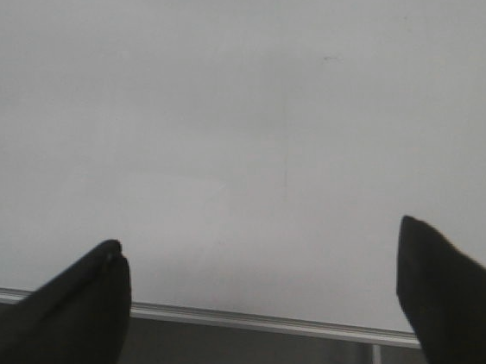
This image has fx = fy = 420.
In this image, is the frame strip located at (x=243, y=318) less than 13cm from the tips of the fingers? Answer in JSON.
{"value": false}
